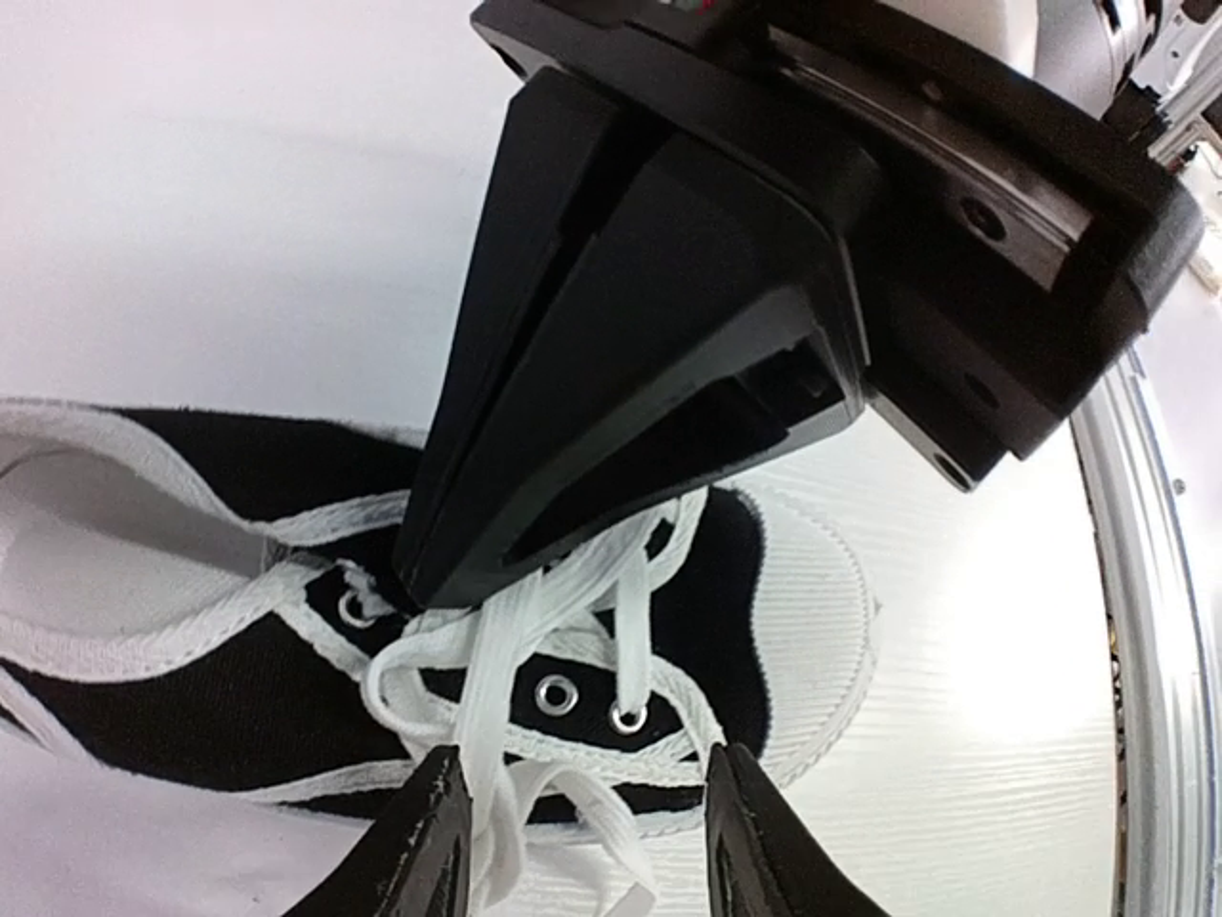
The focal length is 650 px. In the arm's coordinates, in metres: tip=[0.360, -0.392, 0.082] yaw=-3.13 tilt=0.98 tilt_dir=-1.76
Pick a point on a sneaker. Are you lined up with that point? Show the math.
Sneaker: at (214, 631)
Going straight down, the gripper lands at: (550, 783)
Offset right in the image ≈ -0.065 m
Offset up in the image ≈ 0.021 m
Image right, in the arm's axes = (cos(yaw), sin(yaw)) = (cos(-3.13), sin(-3.13)) = (-1.000, -0.012)
Image up, in the arm's axes = (-sin(yaw), cos(yaw)) = (0.012, -1.000)
Move = offset right * image right + offset up * image up = -0.065 * (-1.000, -0.012) + 0.021 * (0.012, -1.000) = (0.065, -0.020) m
New position = tip + move = (0.360, -0.392) + (0.065, -0.020) = (0.425, -0.412) m
Distance to move = sqrt(0.065^2 + (-0.020)^2) = 0.068 m
Lined up (within 0.02 m)? 0.068 >= 0.02, so no
